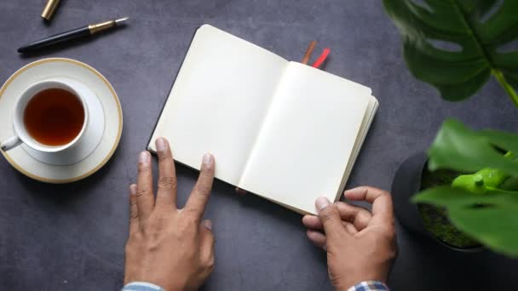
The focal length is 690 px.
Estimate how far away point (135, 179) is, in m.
0.751
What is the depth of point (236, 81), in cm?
73.4
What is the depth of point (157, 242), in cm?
71.3
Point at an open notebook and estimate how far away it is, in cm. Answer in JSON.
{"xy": [264, 120], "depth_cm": 74.2}
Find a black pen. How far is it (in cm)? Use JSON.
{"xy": [71, 35], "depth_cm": 74.3}
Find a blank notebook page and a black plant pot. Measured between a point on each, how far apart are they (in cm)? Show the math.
Blank notebook page: pixel (220, 101), depth: about 73.6 cm
Black plant pot: pixel (406, 191), depth: about 67.2 cm
Difference in the image plane: about 20.6 cm
Depth difference = 73.6 - 67.2 = 6.4 cm
Total distance = sqrt(difference in the image plane^2 + depth difference^2) = sqrt(20.6^2 + 6.4^2) = 21.6 cm
